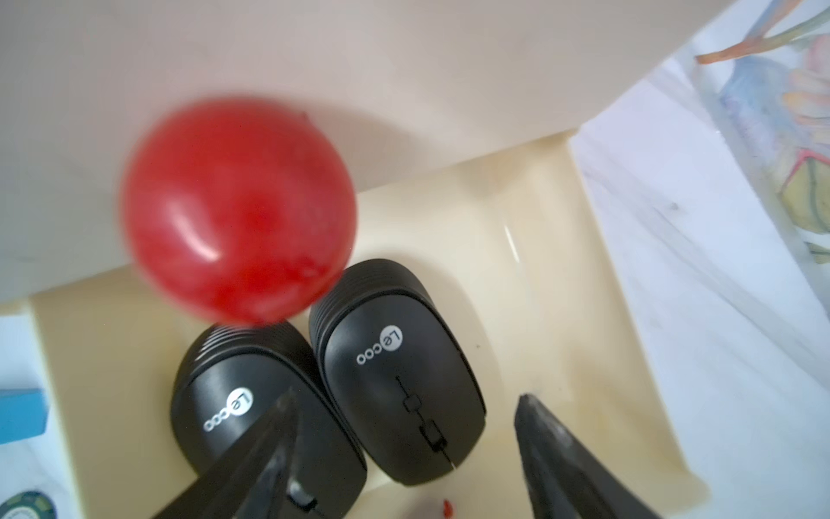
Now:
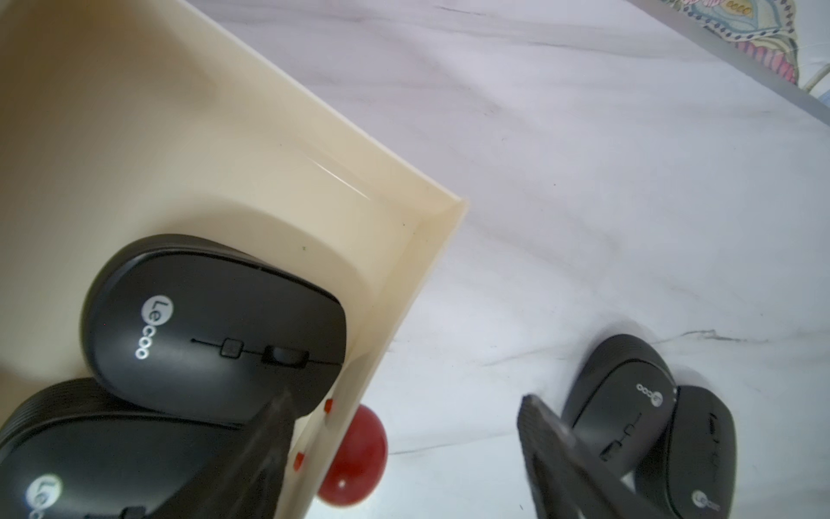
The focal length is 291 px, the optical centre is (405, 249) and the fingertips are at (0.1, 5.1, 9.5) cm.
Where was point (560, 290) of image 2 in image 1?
out of view
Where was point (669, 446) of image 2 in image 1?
out of view
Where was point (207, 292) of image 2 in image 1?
[420, 351]
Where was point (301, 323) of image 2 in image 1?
[456, 415]
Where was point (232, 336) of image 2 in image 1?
[418, 394]
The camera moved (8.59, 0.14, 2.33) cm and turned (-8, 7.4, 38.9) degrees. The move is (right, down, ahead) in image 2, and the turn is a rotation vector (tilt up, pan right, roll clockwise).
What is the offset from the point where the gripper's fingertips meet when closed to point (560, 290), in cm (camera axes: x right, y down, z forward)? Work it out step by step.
Same point in image 1: out of view, so can't triangulate
Depth ≈ 23.0 cm
Right of the camera = (x − centre x) × depth / focal length = (560 − 405) × 23.0 / 291 = 12.3 cm
Down from the camera = (y − centre y) × depth / focal length = (290 − 249) × 23.0 / 291 = 3.2 cm
From the fingertips = (right, down, depth) − fingertips = (12.3, 3.2, 23.0) − (0.1, 5.1, 9.5) = (12.2, -1.9, 13.5) cm
Would closing now pinch that exact spot? no
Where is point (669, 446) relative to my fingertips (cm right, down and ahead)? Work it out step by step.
Same point in image 1: out of view, so can't triangulate
Depth ≈ 20.6 cm
Right of the camera ≈ 18.8 cm
Down from the camera ≈ 13.1 cm
From the fingertips = (right, down, depth) − fingertips = (18.8, 13.1, 20.6) − (0.1, 5.1, 9.5) = (18.7, 8.0, 11.1) cm
Would closing now pinch that exact spot? no
